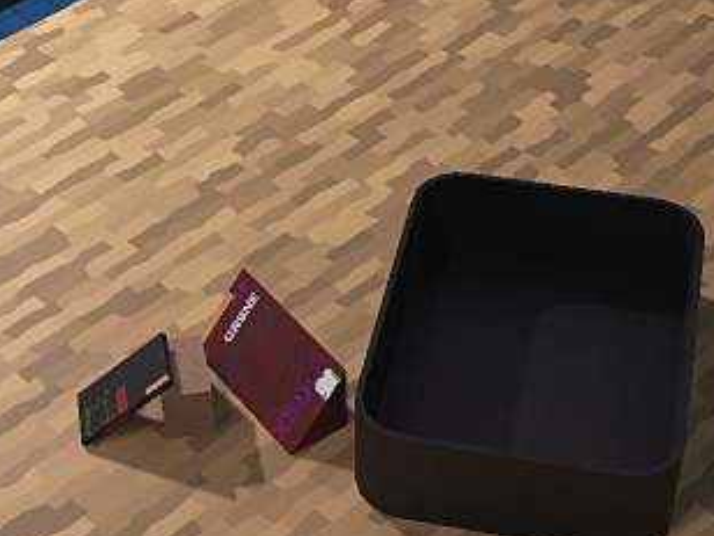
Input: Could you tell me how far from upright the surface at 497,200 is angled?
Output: 0°
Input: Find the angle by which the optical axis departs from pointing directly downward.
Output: 47°
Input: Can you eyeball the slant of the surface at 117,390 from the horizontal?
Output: 38°
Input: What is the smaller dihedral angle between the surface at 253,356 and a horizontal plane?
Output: 49°
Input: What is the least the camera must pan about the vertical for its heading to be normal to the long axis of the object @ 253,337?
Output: 54°
